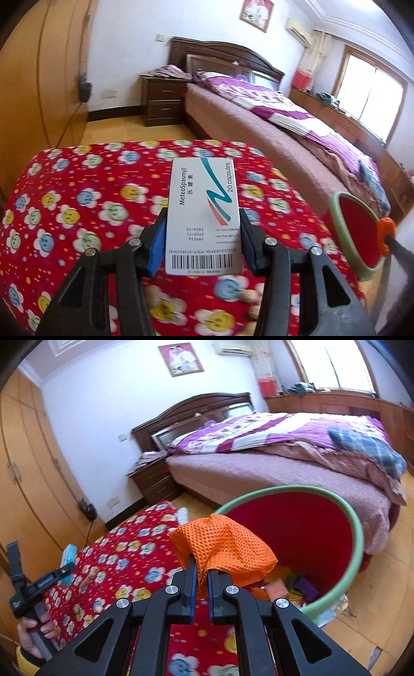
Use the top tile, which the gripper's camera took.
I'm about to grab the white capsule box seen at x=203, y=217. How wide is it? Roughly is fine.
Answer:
Just about 5 cm.
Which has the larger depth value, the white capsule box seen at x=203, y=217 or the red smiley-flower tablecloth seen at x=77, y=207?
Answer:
The red smiley-flower tablecloth, it's more distant.
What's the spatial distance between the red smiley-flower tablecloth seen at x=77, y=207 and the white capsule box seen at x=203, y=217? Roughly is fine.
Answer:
approx 19 cm
